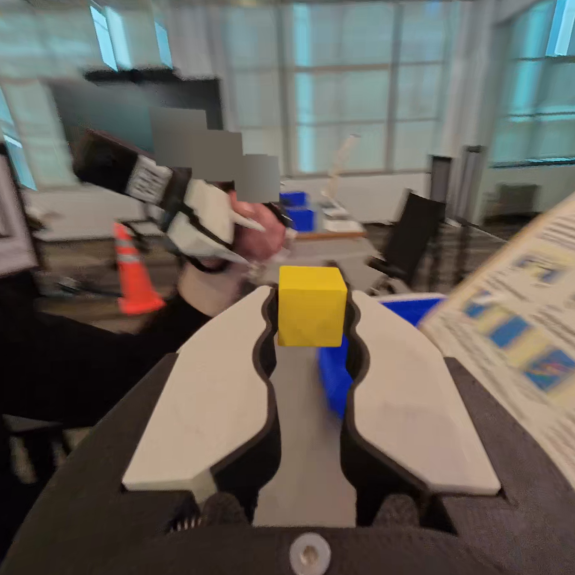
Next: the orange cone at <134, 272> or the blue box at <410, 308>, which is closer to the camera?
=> blue box
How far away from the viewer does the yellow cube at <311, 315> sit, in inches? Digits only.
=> 5.0
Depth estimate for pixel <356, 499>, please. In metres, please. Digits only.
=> 0.375
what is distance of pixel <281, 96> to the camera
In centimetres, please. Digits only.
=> 492.2
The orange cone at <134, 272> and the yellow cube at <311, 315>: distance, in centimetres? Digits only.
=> 309.9
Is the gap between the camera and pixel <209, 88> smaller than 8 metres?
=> yes
